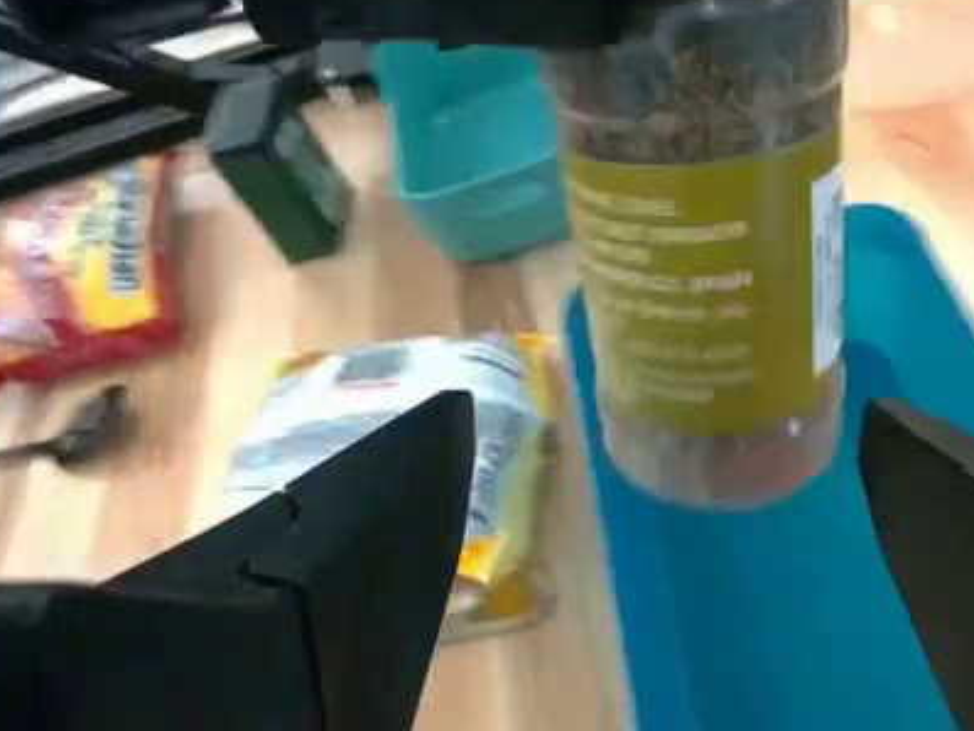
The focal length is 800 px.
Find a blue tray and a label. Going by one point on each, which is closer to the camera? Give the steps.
Blue tray: pixel (761, 616), depth ≈ 26.9 cm
Label: pixel (702, 241), depth ≈ 11.5 cm
Depths: 11.5 < 26.9
Answer: label
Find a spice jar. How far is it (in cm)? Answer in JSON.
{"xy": [697, 104], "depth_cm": 10.5}
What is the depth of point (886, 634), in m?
0.26
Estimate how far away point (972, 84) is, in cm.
39.4
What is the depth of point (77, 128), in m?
0.56
